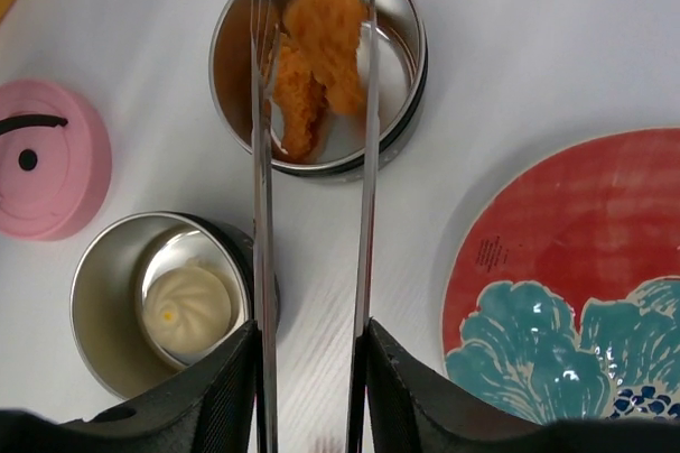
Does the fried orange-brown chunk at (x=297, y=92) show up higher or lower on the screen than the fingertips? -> Higher.
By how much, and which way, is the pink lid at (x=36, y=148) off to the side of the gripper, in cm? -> 21 cm to the left.
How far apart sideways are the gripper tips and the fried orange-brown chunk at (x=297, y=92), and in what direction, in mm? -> 10 mm to the left.
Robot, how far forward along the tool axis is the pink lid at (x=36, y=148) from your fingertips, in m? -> 0.20 m.
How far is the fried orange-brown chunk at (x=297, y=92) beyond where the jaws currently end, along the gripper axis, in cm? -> 17 cm.
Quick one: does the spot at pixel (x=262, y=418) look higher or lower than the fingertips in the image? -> Lower.
